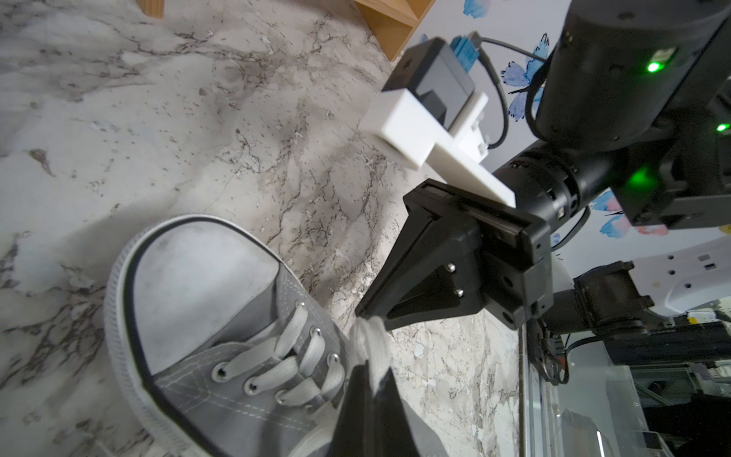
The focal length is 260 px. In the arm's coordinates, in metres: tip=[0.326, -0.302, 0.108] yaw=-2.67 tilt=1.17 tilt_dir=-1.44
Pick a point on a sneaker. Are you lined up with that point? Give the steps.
Sneaker: pixel (232, 362)
Going straight down, the gripper lands at: (309, 386)
Gap right in the image ≈ -0.037 m
Gap up in the image ≈ 0.007 m
Image right, in the arm's axes = (cos(yaw), sin(yaw)) = (cos(-2.67), sin(-2.67)) = (-0.891, -0.454)
Image up, in the arm's axes = (-sin(yaw), cos(yaw)) = (0.454, -0.891)
Move = gap right · image right + gap up · image up = -0.037 · (-0.891, -0.454) + 0.007 · (0.454, -0.891) = (0.036, 0.011) m
Target = tip + move = (0.326, -0.302) + (0.036, 0.011) = (0.362, -0.291) m
Distance to move = √(0.036² + 0.011²) = 0.038 m
Lined up (within 0.02 m)? 0.038 ≥ 0.02, so no
